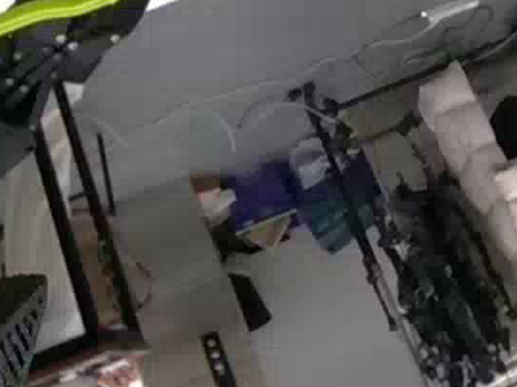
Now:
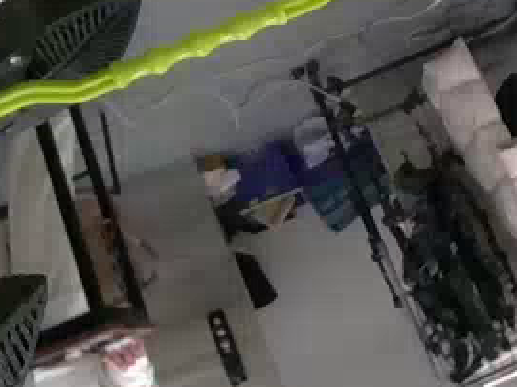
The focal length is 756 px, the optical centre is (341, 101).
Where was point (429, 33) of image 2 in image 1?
[425, 55]
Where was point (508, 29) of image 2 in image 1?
[502, 52]
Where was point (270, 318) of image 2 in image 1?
[264, 341]
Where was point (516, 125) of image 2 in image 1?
[510, 148]
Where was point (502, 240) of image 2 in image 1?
[497, 263]
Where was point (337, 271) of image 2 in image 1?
[332, 292]
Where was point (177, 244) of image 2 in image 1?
[171, 265]
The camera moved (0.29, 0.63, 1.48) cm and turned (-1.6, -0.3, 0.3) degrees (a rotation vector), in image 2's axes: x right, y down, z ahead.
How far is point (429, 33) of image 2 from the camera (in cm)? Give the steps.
Match in image 1: (425, 55)
Lens distortion: small
Corrected for the turn = (425, 55) rotated by (1.6, 0.3, -0.3) degrees = (429, 33)
Shift in x = 429 - 429 = 0 px, too small to triangulate
Depth by eye ≈ 361.7 cm
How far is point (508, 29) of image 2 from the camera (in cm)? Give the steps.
Match in image 1: (502, 52)
Lens distortion: small
Corrected for the turn = (502, 52) rotated by (1.6, 0.3, -0.3) degrees = (506, 30)
Shift in x = 506 - 508 = -2 px, too small to triangulate
Depth by eye ≈ 392.1 cm
